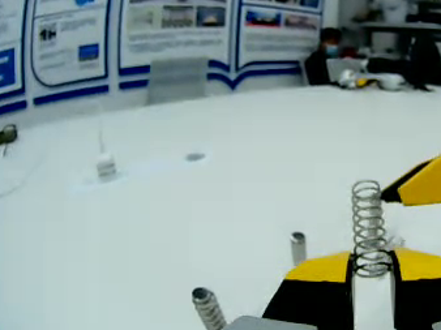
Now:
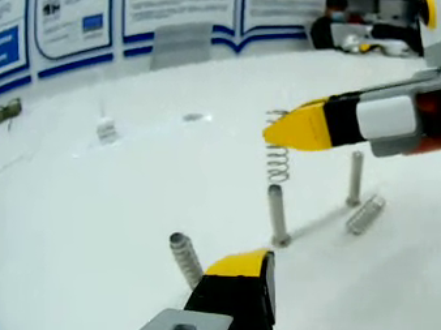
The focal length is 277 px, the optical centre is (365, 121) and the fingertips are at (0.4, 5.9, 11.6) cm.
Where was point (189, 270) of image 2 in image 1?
[213, 324]
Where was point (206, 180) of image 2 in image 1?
[217, 225]
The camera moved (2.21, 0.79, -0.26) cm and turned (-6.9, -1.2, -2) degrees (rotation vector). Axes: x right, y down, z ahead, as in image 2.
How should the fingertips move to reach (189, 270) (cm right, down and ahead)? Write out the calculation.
In image 1: (213, 324)
Lens distortion: too large to triangulate
Estimated depth: about 13.8 cm
Right of the camera: about -11.8 cm
Down from the camera: about 10.0 cm
Offset = (right, down, depth) - fingertips = (-11.8, 10.0, 13.8) - (0.4, 5.9, 11.6) = (-12.2, 4.1, 2.2) cm
Would the fingertips close on that exact spot? no
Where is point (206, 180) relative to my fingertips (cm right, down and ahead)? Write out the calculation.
In image 1: (217, 225)
Lens distortion: noticeable, but triangulation still works here
Without the rotation = (217, 225) rotated by (6.9, 1.2, 2) degrees = (227, 183)
Parallax in x = 227 - 206 = 21 px
Pixels from centre = 227 - 365 = -138 px
Depth = (focal length * move right - pixels from centre * move ahead) / parallax = (277 * 2.21 - (-138) * (-0.26)) / 21 = (612.17 - 35.88) / 21 = 576.29 / 21 = 27.4 cm
Right of the camera: about -18.1 cm
Down from the camera: about 6.8 cm
Offset = (right, down, depth) - fingertips = (-18.1, 6.8, 27.4) - (0.4, 5.9, 11.6) = (-18.5, 0.9, 15.8) cm
Would the fingertips close on that exact spot? no
